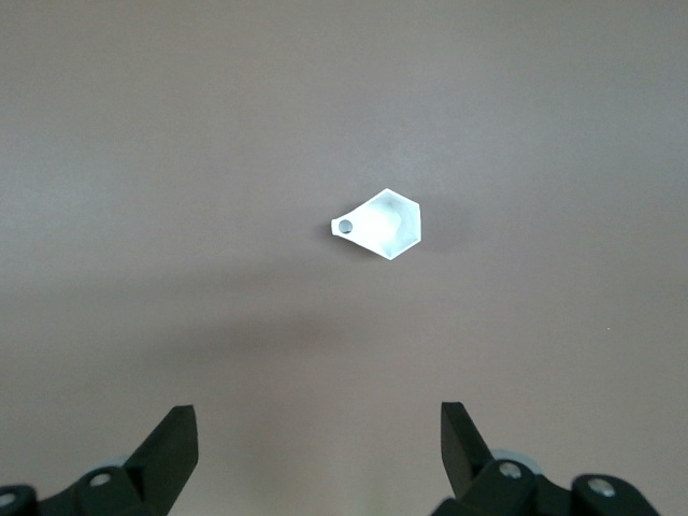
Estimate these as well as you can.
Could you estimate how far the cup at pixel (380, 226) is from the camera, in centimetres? 56.6 cm
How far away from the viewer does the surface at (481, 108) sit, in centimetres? 58.1 cm
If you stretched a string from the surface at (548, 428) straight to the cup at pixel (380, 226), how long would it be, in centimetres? 41.3 cm
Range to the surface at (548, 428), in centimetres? 63.8 cm
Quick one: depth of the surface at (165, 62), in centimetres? 57.4 cm
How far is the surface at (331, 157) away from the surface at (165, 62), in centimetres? 26.5 cm
